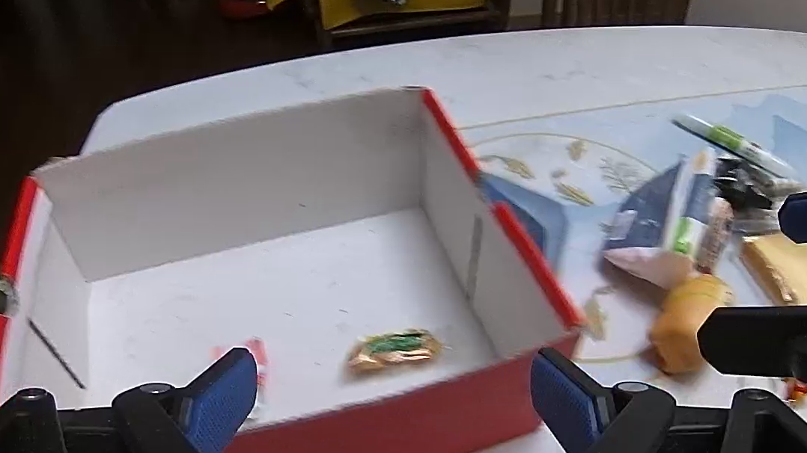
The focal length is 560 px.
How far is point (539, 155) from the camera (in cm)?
49.2
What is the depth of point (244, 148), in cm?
36.1
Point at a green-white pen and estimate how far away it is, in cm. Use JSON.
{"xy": [738, 143], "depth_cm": 48.8}
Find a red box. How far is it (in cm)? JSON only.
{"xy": [401, 436], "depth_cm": 24.4}
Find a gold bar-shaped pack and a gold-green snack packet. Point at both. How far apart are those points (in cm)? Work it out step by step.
Gold bar-shaped pack: pixel (790, 269), depth: about 35.7 cm
Gold-green snack packet: pixel (397, 350), depth: about 33.0 cm
Gap across the image: about 31.0 cm
Depth gap = 35.7 - 33.0 = 2.7 cm
Distance = sqrt(gap across the image^2 + depth gap^2) = sqrt(31.0^2 + 2.7^2) = 31.1 cm
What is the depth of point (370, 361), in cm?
32.6
